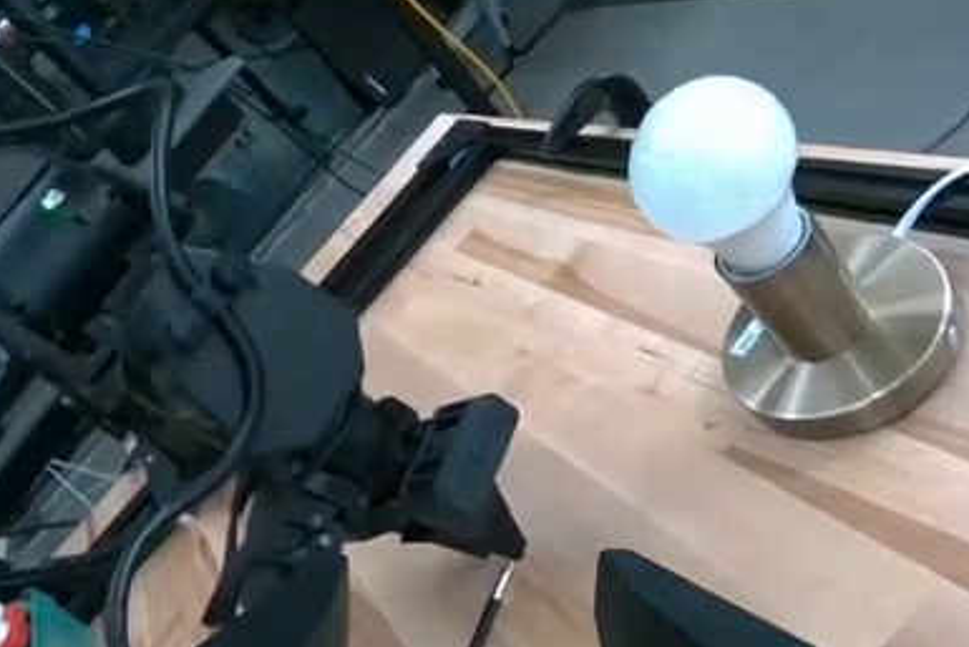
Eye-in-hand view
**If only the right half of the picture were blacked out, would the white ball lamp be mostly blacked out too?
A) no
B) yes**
B

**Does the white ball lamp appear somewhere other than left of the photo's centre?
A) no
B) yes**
B

